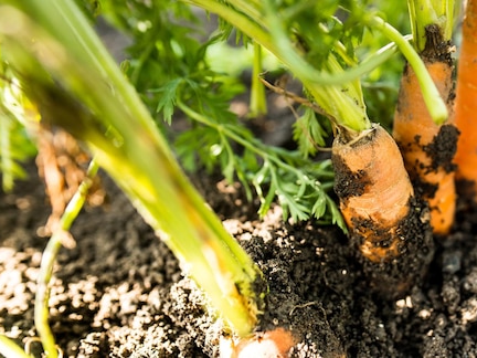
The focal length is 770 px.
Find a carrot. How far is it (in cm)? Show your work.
Location: (427, 134)
Endpoints: (427, 28), (436, 233)
Size in pixels = sqrt((436 - 427)^2 + (233 - 28)^2) = 205 px
True size ≈ 8.9 cm
Distance from the camera = focal length * true size / size in pixels = 770 * 8.9 / 205 = 33.4 cm
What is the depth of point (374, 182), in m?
0.308
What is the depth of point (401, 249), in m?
0.329
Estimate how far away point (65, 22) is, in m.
0.234
